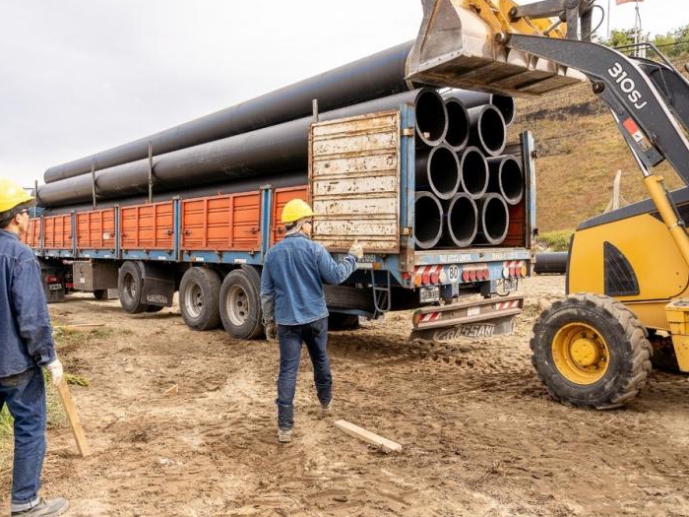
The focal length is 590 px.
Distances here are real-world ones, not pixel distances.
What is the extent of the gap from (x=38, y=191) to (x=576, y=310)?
52.6ft

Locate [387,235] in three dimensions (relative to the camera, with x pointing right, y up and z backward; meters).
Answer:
(0.44, 0.23, -6.01)

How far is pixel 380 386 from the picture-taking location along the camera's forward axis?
5845 millimetres

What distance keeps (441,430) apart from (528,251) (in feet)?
12.0

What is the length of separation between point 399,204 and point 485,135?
6.17ft

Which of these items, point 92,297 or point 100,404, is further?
point 92,297

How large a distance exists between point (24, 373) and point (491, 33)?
4.78 meters

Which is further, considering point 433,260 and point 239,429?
point 433,260

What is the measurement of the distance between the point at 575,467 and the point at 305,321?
204 cm

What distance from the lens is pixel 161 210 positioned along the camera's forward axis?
10.3 metres

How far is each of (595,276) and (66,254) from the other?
12.5 m

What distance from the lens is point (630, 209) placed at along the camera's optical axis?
518cm

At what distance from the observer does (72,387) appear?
5.98 metres

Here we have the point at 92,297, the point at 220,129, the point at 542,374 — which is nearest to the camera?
the point at 542,374

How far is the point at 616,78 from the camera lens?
4.87m

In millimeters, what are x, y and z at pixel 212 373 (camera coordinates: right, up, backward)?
(-1469, -1277, -6559)

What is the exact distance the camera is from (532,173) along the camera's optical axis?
7257mm

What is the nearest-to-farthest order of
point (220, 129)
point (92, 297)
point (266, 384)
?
point (266, 384)
point (220, 129)
point (92, 297)

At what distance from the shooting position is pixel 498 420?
4.61 m

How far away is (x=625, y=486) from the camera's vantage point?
3376 millimetres

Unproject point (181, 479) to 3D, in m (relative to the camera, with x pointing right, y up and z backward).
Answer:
(-1.00, -1.35, -3.64)

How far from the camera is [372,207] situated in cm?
615

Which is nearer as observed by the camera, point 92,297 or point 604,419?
point 604,419
